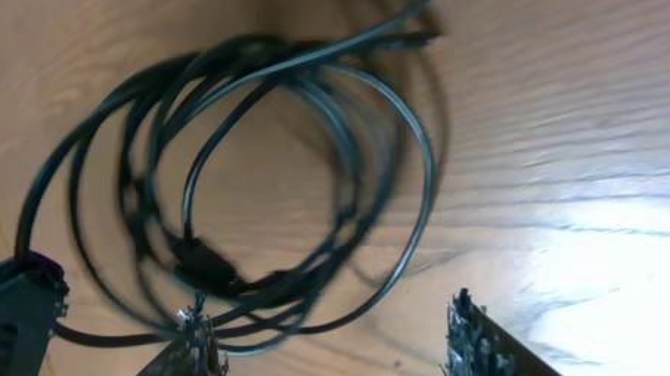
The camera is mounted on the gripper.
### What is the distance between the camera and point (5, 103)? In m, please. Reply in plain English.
The camera is separated from point (5, 103) by 0.625 metres.

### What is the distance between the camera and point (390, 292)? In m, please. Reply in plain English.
The camera is separated from point (390, 292) by 0.285 metres.

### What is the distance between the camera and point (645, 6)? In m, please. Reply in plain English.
The camera is separated from point (645, 6) by 0.169 metres.

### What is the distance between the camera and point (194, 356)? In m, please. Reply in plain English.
The camera is separated from point (194, 356) by 0.084 metres.

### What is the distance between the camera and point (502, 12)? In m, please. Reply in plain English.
The camera is separated from point (502, 12) by 0.200 metres.

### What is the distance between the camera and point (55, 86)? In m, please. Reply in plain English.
The camera is separated from point (55, 86) by 0.506 metres.

